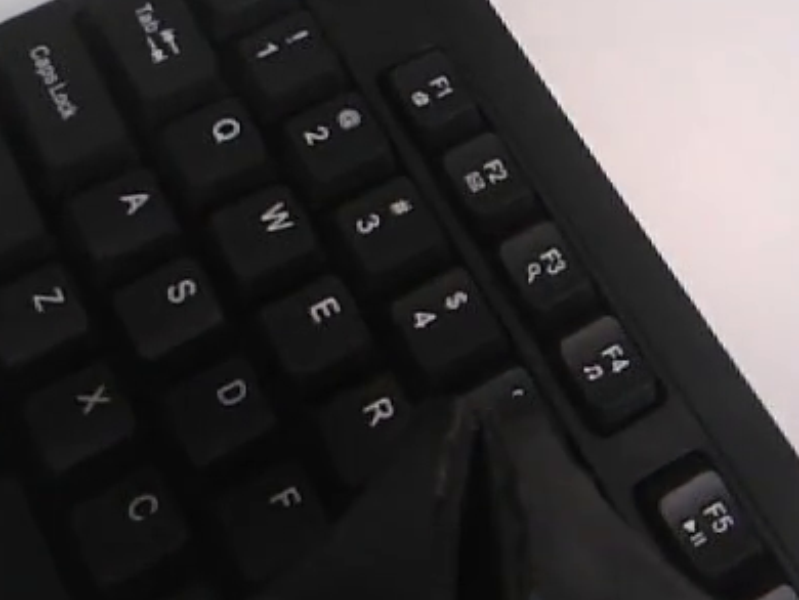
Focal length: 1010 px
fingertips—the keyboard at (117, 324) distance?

The gap is 0.074 meters.

